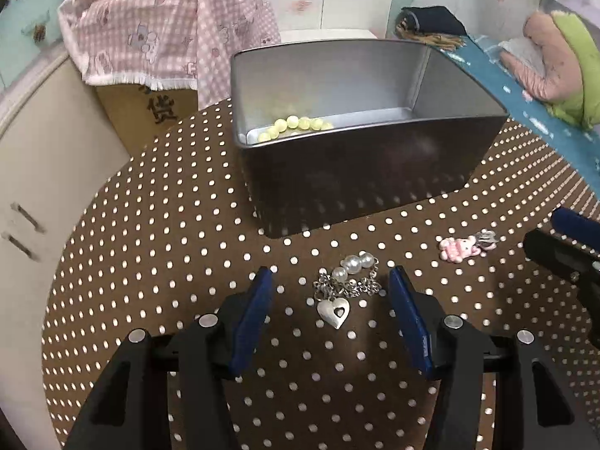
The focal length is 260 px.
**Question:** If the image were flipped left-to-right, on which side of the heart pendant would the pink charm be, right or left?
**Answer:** left

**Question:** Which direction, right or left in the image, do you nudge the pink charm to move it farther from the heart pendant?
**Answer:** right

